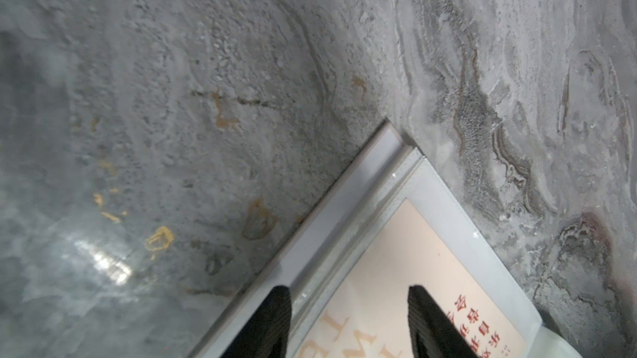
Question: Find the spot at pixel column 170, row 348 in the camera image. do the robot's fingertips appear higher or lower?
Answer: higher

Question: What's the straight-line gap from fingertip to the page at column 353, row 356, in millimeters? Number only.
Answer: 39

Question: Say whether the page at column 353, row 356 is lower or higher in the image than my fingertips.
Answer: lower

